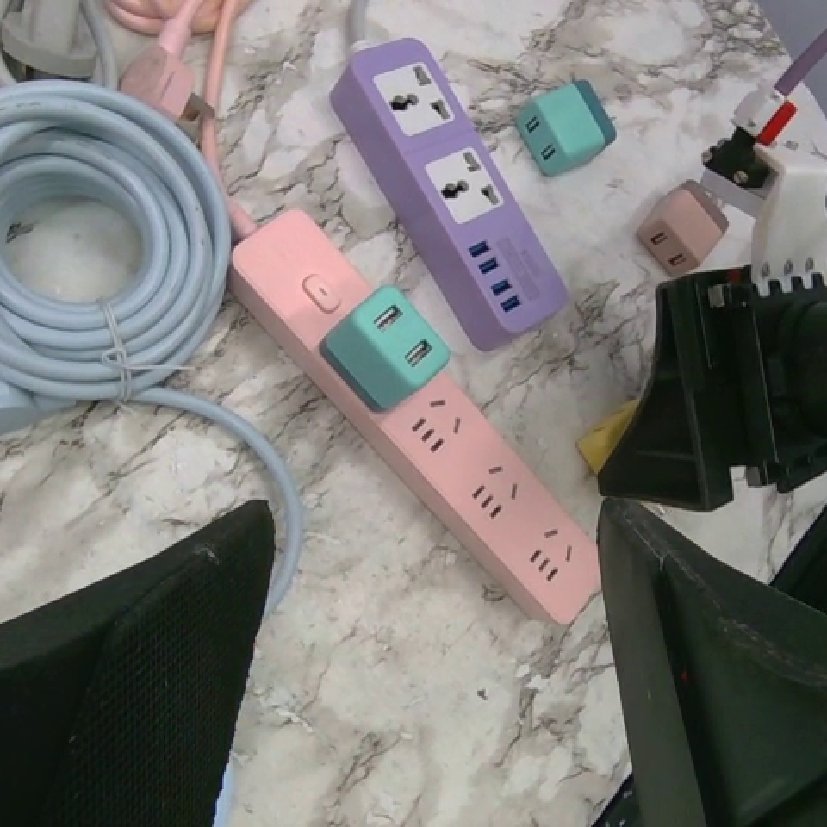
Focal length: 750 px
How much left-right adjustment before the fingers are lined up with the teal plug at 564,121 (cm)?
right: 6.3
